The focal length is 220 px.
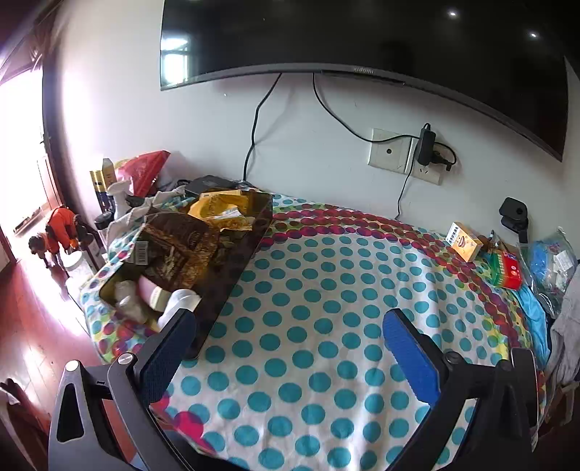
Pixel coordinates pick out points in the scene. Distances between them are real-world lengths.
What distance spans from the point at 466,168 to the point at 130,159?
1001mm

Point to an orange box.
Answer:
(465, 241)

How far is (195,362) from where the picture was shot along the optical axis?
218 millimetres

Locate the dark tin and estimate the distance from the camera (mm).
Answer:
(231, 253), 287 mm

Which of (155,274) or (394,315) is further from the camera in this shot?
(155,274)

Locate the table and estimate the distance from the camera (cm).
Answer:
(318, 326), 27.0 cm

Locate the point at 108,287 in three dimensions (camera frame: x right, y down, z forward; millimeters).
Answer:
(-251, 58, 229)

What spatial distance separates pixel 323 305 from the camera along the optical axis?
0.30 metres

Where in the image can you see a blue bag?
[551,257]

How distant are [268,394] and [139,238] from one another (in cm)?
25.1

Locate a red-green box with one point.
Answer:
(507, 269)

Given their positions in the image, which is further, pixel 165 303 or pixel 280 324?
pixel 280 324

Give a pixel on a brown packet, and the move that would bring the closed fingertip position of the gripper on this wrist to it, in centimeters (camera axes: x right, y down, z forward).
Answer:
(177,250), offset (-14.9, -3.1, 14.0)

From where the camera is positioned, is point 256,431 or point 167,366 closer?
point 167,366

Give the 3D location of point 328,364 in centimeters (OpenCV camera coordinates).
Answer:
(4.5, 13.6, 22.7)

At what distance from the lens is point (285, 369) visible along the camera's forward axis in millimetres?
222

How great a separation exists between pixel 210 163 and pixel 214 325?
498 millimetres

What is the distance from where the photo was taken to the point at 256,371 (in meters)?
0.22

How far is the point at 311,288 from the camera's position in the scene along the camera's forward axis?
32.2cm

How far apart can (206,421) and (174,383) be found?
0.06 meters

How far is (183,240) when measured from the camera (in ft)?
0.91

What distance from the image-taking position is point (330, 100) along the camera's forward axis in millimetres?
398

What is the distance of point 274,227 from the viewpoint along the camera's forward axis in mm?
447
